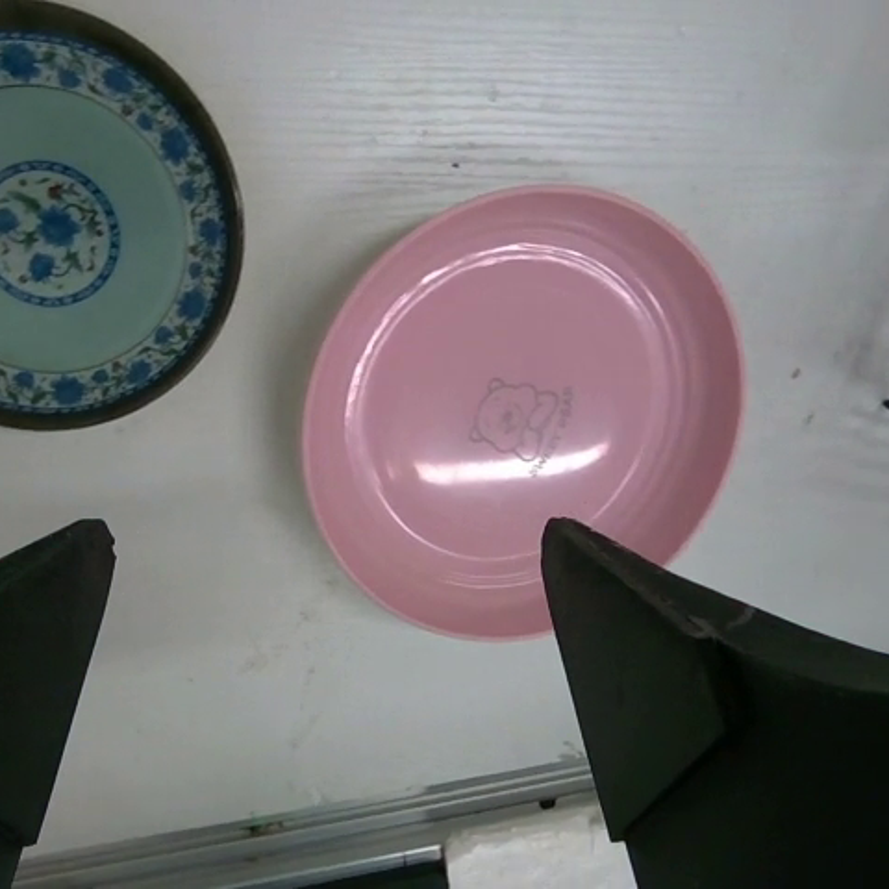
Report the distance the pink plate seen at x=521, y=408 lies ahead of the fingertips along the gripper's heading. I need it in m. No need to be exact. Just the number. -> 0.14
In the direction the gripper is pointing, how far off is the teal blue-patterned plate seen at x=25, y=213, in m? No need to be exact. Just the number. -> 0.16
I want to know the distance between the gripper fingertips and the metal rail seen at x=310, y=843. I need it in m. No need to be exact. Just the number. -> 0.30
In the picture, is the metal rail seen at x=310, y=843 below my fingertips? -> yes
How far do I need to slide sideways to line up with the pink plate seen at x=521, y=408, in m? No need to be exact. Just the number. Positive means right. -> +0.08
